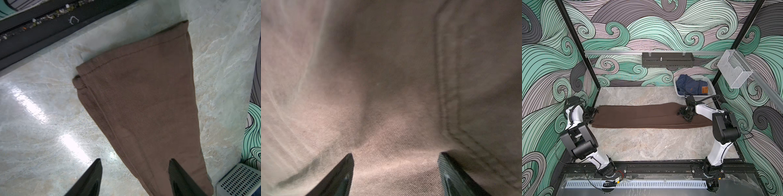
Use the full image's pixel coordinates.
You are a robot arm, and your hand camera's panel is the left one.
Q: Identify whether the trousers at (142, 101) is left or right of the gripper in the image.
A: right
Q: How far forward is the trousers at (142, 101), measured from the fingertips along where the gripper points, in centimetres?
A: 11.8 cm
